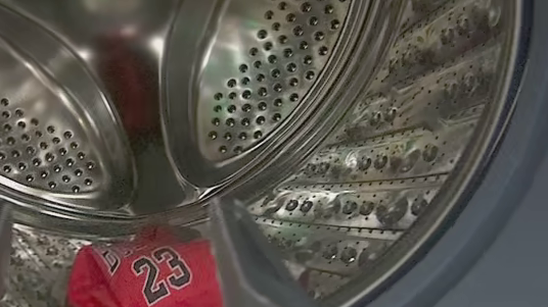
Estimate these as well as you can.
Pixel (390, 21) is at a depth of 52 centimeters.
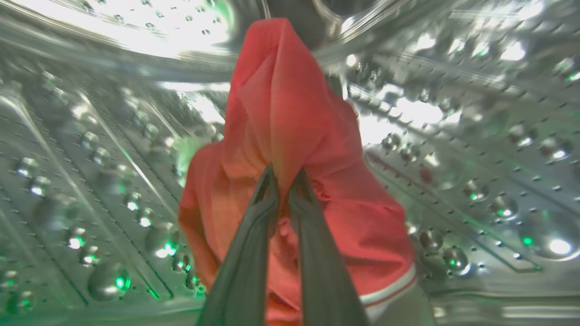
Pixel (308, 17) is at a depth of 23 centimeters.
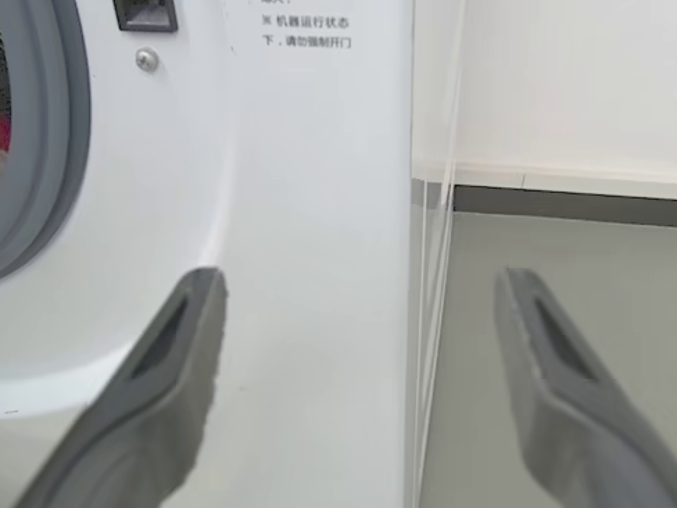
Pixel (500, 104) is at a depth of 86 centimeters.
